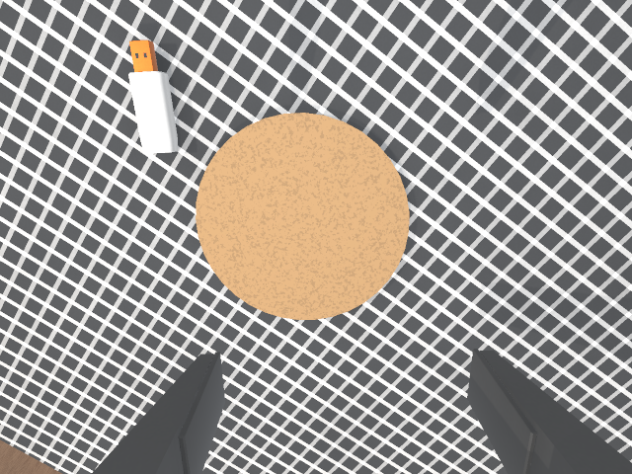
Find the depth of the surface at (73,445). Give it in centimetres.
23.4 cm

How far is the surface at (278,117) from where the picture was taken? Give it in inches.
6.4 in

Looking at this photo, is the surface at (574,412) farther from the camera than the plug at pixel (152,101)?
yes

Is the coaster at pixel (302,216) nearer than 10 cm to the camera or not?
no

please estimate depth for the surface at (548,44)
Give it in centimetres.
15.1 cm

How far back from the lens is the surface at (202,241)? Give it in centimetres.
18.2 cm

